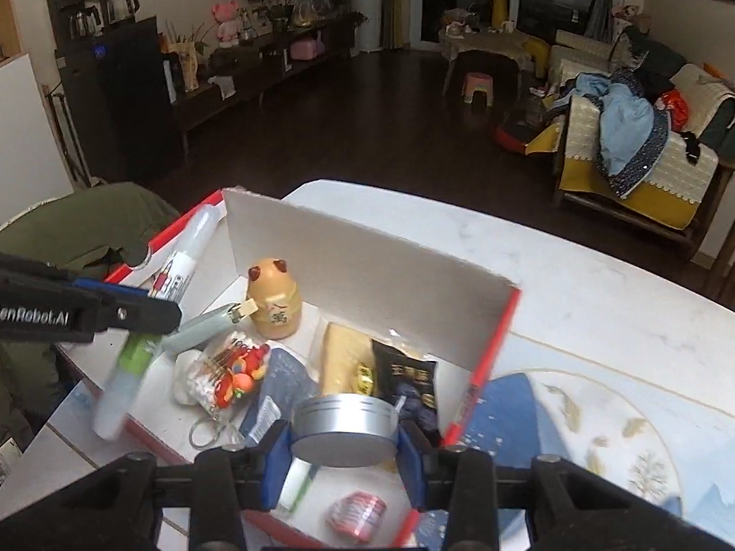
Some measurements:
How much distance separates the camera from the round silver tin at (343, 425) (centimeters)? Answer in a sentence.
The round silver tin at (343, 425) is at a depth of 12.9 centimeters.

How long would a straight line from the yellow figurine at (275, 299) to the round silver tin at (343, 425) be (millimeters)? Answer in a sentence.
In the real scene, the yellow figurine at (275, 299) and the round silver tin at (343, 425) are separated by 240 millimeters, point to point.

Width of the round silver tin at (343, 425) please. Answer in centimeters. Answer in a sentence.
The round silver tin at (343, 425) is approximately 3.3 centimeters in width.

